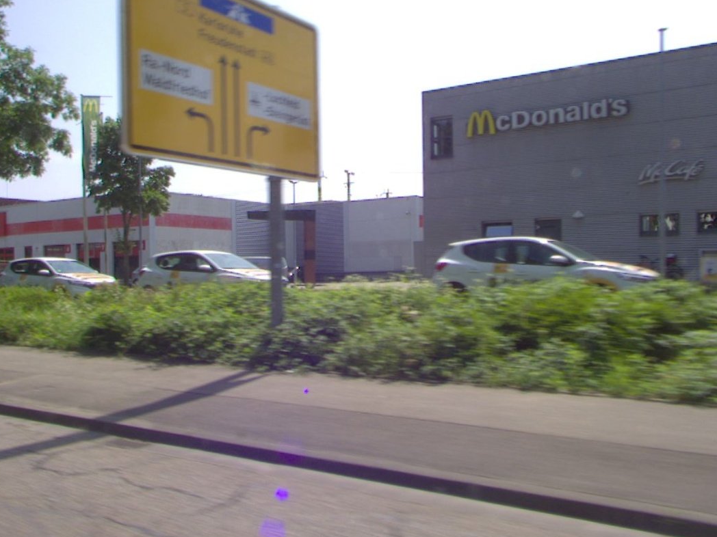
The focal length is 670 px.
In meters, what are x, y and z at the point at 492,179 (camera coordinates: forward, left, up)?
(26.46, -5.16, 3.33)

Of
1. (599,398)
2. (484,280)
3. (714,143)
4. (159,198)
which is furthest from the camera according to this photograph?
(159,198)

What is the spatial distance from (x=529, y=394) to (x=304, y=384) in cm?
264

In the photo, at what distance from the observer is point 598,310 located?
8569 mm

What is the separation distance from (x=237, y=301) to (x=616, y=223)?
16902 mm

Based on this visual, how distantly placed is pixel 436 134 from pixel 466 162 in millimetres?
1952

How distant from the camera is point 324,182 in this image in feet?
34.2

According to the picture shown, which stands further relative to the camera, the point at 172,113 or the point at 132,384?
the point at 132,384

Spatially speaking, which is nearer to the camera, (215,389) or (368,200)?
(215,389)

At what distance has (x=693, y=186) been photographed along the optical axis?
23.0 meters

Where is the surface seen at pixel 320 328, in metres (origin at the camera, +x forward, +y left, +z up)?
(9.86, 0.57, -0.86)

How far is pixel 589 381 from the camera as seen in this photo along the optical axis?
312 inches

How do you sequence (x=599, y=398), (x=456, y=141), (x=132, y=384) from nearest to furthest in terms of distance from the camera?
(x=599, y=398), (x=132, y=384), (x=456, y=141)

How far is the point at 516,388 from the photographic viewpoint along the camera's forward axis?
7778 mm

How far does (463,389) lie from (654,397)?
196 cm

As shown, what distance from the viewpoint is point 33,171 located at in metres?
25.5

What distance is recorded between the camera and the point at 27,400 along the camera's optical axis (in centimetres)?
766

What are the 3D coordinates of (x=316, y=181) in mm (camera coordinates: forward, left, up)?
(10213, 651, 1271)

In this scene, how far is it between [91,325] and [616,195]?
1919 cm

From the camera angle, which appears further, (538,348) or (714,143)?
(714,143)

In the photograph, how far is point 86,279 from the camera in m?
18.3

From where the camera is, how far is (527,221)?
25794 mm

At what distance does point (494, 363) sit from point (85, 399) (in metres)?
4.80
